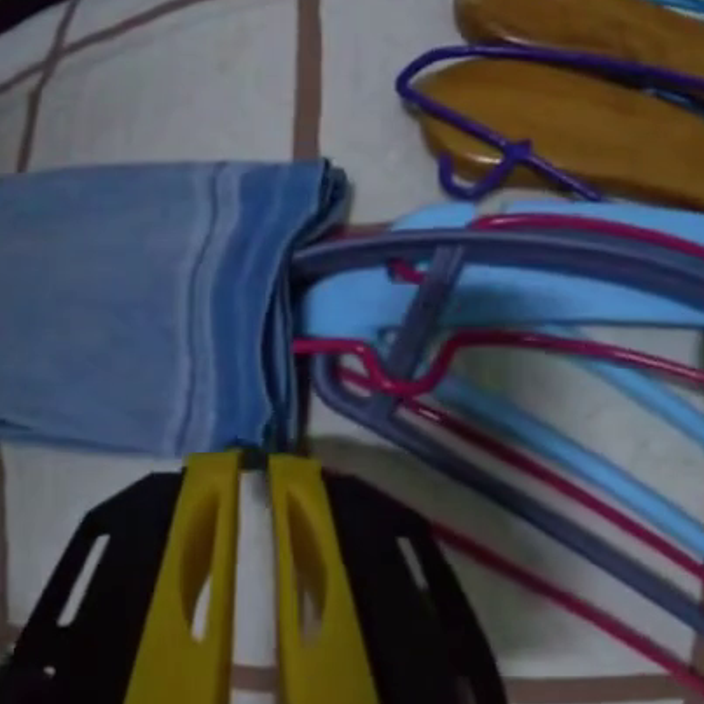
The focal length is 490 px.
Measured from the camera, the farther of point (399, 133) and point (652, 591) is point (399, 133).
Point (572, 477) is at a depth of 22.3 centimetres.
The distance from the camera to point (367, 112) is 28.7 centimetres.
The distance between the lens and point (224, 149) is 29.5 centimetres.
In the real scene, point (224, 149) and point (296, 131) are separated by 4.4 centimetres, point to point.
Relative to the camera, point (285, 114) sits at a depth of 29.4 centimetres.
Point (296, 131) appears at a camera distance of 29.0 centimetres.
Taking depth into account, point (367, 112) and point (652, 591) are 29.2 centimetres apart.
